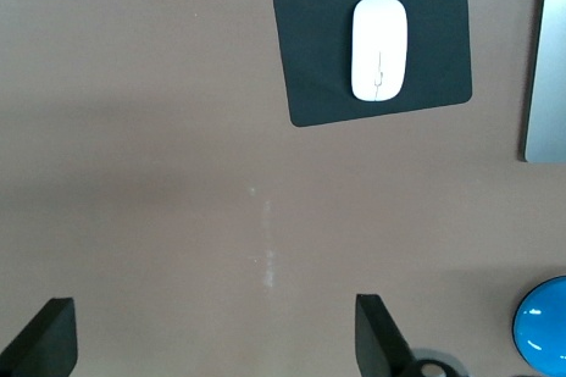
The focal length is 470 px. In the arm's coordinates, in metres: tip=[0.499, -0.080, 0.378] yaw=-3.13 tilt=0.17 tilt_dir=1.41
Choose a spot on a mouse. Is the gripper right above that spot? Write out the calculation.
Mouse: at (378, 16)
Where the gripper would land: (248, 93)
Gap right in the picture ≈ 0.140 m
Gap up in the picture ≈ 0.083 m
Picture right, in the arm's axes = (cos(yaw), sin(yaw)) = (cos(-3.13), sin(-3.13)) = (-1.000, -0.012)
Picture up, in the arm's axes = (-sin(yaw), cos(yaw)) = (0.012, -1.000)
Move = gap right * picture right + gap up * picture up = 0.140 * (-1.000, -0.012) + 0.083 * (0.012, -1.000) = (-0.139, -0.085) m
Target = tip + move = (0.499, -0.080) + (-0.139, -0.085) = (0.360, -0.165) m
Length of the move = sqrt((-0.139)^2 + (-0.085)^2) = 0.163 m
Lined up (within 0.02 m)? 0.163 >= 0.02, so no
